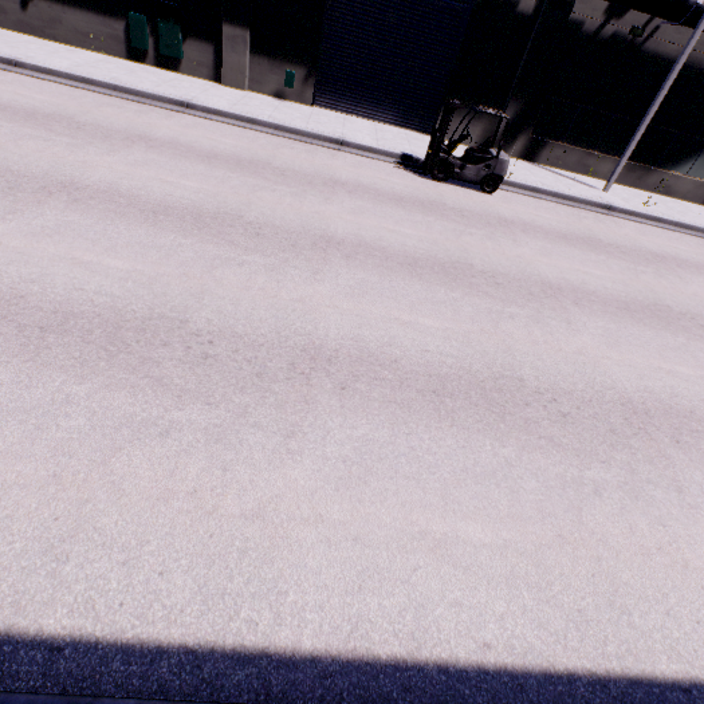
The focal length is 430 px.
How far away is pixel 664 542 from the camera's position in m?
4.74

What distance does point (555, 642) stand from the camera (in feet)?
12.0

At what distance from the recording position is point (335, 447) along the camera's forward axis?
4810 millimetres

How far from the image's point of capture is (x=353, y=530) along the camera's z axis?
408 cm

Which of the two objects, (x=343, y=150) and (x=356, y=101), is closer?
(x=343, y=150)

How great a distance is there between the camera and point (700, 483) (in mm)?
5614

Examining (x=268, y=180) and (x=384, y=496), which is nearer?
(x=384, y=496)

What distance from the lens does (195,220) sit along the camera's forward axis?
8.30 metres

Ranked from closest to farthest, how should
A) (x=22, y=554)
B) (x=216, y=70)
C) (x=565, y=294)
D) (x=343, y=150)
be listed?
(x=22, y=554), (x=565, y=294), (x=343, y=150), (x=216, y=70)

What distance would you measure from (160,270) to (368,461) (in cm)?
451

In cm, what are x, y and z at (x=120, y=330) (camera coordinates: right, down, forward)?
(-296, -27, 553)

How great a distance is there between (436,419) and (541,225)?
978cm

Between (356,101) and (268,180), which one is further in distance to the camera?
(356,101)

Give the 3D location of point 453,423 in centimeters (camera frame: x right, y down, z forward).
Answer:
(132, 92, 551)

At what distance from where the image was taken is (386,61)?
1659cm

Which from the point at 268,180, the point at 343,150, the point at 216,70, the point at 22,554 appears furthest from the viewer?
the point at 216,70

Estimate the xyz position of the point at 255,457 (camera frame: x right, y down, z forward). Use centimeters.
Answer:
(-101, 111, 448)

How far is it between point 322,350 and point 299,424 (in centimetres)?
143

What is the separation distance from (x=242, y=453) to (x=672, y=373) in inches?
304

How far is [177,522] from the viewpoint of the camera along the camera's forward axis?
12.5 ft

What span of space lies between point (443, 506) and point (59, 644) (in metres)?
3.39

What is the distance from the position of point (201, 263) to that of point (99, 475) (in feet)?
13.5

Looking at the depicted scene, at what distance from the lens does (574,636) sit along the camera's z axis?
3736 mm
